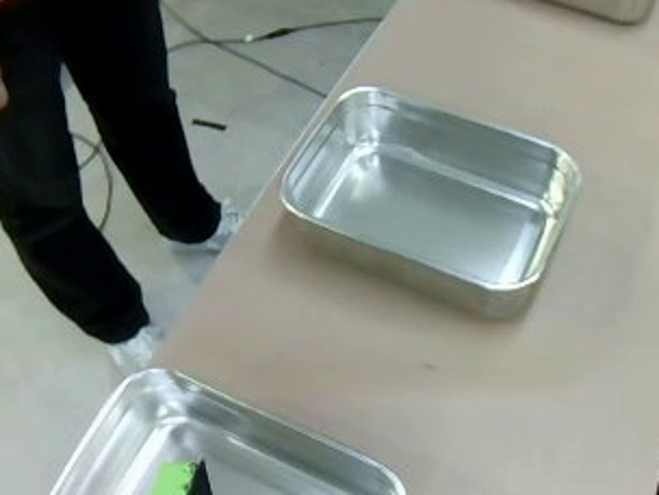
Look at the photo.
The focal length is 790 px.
* **range to the surface at (63, 430):** 1477mm
* **camera-to-surface at (332, 305) distance:** 531mm
* **the surface at (597, 485) depth value:** 447mm
* **camera depth of the surface at (551, 122):** 613mm
